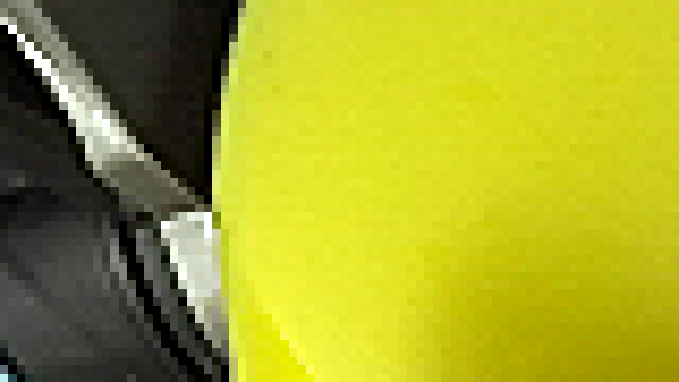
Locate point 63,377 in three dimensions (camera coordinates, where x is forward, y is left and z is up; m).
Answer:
(0.214, 0.079, -0.053)

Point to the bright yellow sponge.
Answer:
[649,131]

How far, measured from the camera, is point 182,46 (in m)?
0.18

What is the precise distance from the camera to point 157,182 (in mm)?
171

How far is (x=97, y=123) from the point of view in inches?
6.45

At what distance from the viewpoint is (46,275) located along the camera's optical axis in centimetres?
20.2

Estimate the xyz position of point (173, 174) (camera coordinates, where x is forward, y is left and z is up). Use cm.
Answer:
(17.1, 3.8, 0.4)

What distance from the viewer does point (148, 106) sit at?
0.560ft

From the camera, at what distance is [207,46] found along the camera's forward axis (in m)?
0.19

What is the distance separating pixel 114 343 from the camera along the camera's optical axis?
0.657 feet

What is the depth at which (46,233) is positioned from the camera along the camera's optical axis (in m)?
0.20
